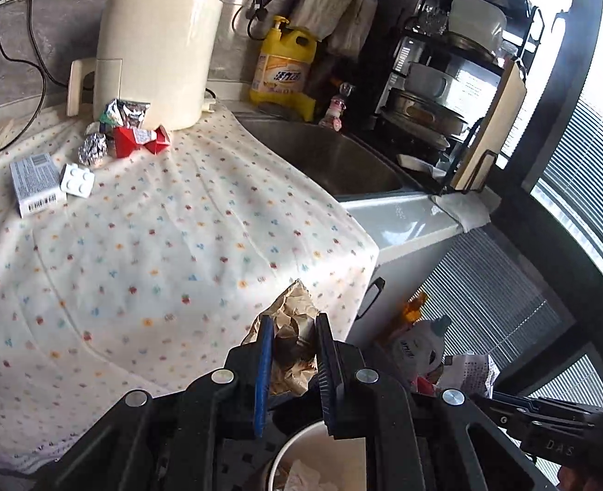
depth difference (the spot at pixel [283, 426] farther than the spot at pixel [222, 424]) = 872 mm
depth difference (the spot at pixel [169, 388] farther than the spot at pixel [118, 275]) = 62 mm
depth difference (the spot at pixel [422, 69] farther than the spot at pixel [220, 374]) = 486 mm
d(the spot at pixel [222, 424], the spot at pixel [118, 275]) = 199 mm
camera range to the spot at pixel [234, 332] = 258 mm
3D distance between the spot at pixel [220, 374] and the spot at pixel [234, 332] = 194 mm
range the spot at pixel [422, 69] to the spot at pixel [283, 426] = 1242 mm
